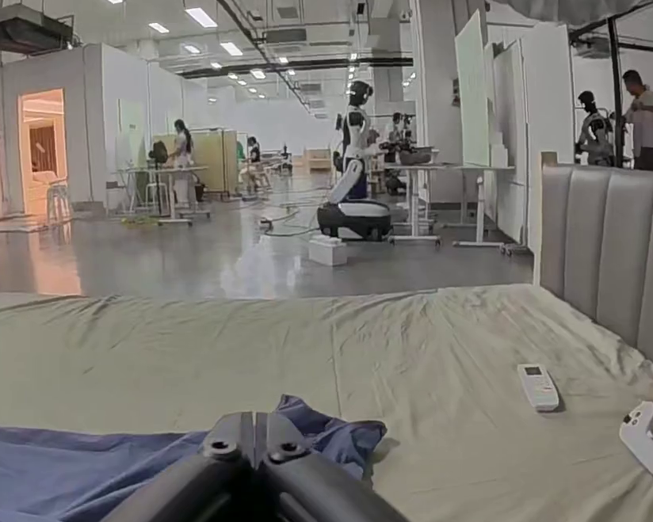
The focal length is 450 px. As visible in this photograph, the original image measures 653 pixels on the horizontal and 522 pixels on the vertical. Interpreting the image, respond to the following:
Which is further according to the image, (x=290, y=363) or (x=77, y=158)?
(x=77, y=158)

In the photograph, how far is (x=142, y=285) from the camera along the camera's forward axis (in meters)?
3.15

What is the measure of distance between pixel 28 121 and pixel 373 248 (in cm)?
653.2

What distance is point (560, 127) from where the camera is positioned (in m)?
2.64

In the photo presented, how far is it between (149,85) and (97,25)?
1583mm

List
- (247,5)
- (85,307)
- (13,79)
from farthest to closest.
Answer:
1. (247,5)
2. (13,79)
3. (85,307)

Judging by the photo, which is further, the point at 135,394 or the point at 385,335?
the point at 385,335

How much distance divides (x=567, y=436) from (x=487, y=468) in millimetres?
146

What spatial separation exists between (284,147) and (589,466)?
731.2 cm

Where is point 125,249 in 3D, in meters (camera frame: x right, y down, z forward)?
(-2.077, -0.097, 4.349)

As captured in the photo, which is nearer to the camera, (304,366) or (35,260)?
(304,366)

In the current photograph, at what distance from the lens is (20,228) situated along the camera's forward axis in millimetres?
5434

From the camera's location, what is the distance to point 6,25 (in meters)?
5.06

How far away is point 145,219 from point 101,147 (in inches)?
80.24

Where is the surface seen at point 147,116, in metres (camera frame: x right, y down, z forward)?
(-3.210, -2.611, 7.389)

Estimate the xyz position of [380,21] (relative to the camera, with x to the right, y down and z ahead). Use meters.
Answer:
(1.044, -4.046, 6.981)

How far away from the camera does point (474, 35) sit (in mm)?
3881

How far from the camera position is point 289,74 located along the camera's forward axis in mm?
7309

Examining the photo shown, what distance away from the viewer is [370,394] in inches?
28.91

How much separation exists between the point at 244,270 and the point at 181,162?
141.29 inches

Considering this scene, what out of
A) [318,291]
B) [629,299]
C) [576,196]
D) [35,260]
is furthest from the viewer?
[35,260]

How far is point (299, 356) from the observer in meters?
0.89

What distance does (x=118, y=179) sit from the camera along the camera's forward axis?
22.303 feet
